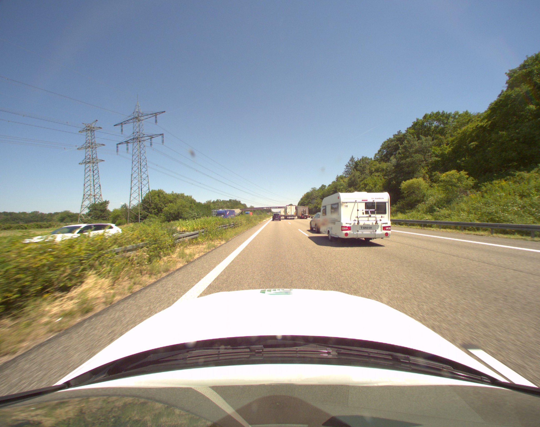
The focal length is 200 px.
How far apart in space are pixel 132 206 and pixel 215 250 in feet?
255

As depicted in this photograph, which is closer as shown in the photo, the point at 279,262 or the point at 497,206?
the point at 279,262

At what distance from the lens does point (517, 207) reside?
14498mm

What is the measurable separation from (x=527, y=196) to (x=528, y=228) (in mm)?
7733

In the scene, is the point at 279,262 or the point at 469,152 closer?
the point at 279,262

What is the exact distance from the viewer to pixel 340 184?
70.8m

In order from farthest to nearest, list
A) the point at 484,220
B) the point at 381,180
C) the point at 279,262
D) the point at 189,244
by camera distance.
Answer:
the point at 381,180, the point at 484,220, the point at 189,244, the point at 279,262

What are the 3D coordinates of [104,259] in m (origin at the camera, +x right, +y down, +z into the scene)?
(-3.81, 1.05, 4.56)

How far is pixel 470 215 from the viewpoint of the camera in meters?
16.2

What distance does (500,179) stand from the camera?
62.8 feet

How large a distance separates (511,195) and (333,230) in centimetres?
1698

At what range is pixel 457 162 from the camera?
29128mm

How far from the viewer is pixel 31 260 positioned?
3293 mm

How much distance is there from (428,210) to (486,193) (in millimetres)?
5252

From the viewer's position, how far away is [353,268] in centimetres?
549

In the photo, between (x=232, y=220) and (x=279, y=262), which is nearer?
(x=279, y=262)

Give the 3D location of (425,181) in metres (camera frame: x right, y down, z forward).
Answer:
(19.64, -3.92, 26.12)

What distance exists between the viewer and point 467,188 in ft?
70.9

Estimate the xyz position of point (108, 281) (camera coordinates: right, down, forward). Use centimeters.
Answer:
(-344, 143, 421)

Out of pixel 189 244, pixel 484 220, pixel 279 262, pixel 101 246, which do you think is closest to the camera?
pixel 101 246

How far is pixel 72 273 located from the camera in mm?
3883

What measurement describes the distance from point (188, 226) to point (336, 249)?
7240 millimetres

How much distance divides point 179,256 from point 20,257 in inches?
160
